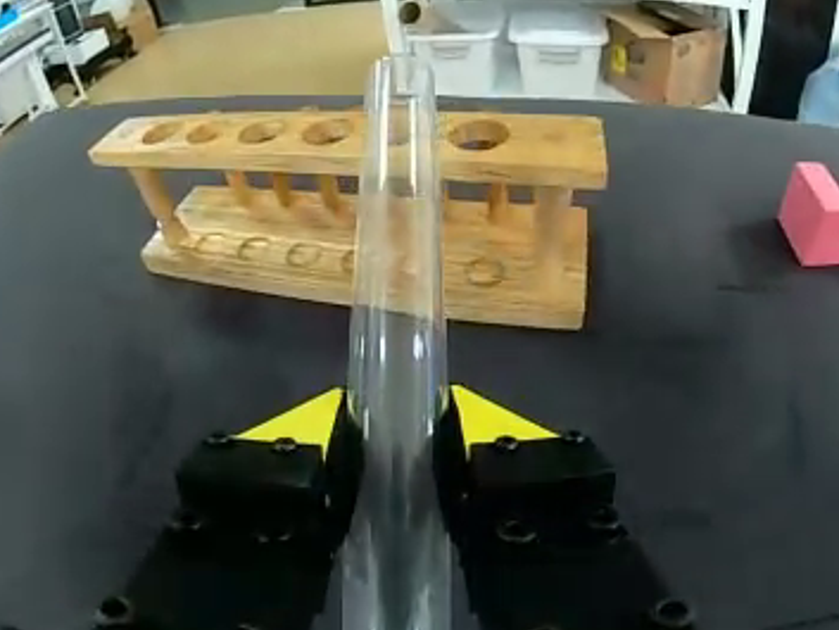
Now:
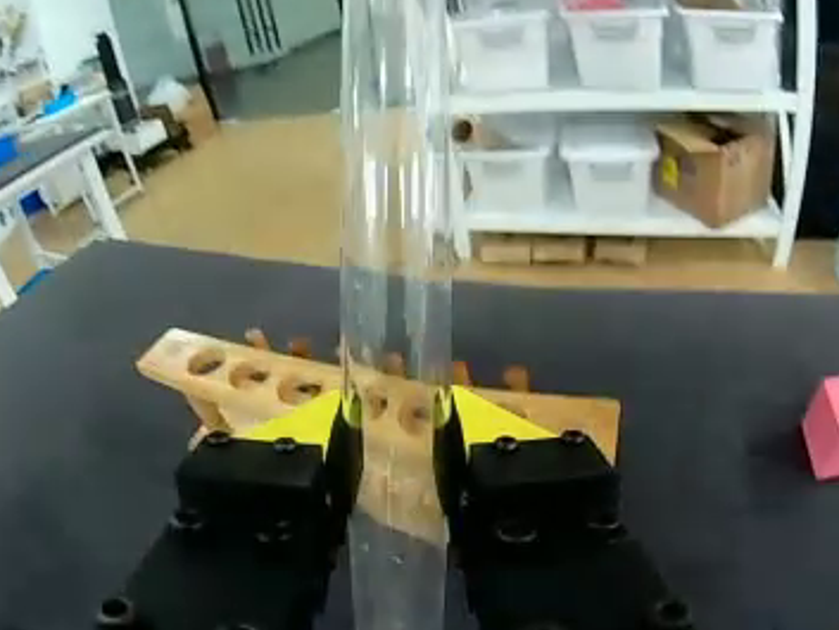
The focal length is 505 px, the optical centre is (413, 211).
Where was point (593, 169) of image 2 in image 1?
[541, 53]
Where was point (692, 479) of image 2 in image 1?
[676, 256]
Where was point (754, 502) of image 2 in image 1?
[743, 282]
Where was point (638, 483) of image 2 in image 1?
[621, 257]
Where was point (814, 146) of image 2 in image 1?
[765, 48]
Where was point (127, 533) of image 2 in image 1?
[76, 360]
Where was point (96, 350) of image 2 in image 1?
[47, 199]
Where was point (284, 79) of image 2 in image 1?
out of view
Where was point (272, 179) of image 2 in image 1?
[216, 78]
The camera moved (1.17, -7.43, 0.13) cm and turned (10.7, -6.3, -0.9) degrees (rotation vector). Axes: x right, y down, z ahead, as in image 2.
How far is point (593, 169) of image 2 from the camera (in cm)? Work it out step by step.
In image 1: (541, 53)
Lens distortion: too large to triangulate
Depth ~ 144.6 cm
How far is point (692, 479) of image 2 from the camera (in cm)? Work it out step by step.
In image 1: (676, 256)
Lens distortion: too large to triangulate
Depth ~ 20.7 cm
